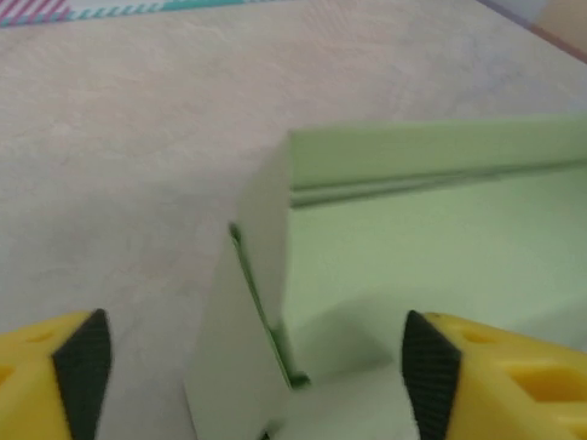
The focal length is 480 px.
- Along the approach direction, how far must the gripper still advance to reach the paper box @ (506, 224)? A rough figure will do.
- Around 4 centimeters forward.
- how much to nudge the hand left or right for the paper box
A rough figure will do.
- Best guess: 7 centimeters to the right.
